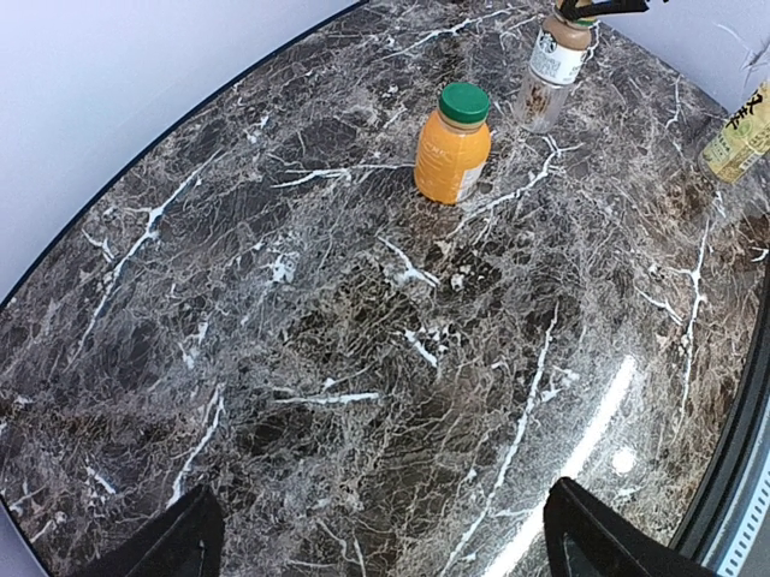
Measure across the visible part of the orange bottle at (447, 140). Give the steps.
Physical size ≈ 6.0 cm
Edge pixels: (421, 132), (488, 154)
Size in pixels = √((488 - 421)² + (154 - 132)²) = 71 px
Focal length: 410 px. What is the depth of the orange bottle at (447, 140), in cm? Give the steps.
Depth = focal length · physical size / size in pixels = 410 · 6.0 / 71 = 34.6 cm
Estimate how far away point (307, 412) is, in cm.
32.3
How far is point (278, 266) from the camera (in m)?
0.37
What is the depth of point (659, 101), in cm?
48.0
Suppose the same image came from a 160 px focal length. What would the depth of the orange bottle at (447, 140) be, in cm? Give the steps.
Depth = focal length · physical size / size in pixels = 160 · 6.0 / 71 = 13.5 cm
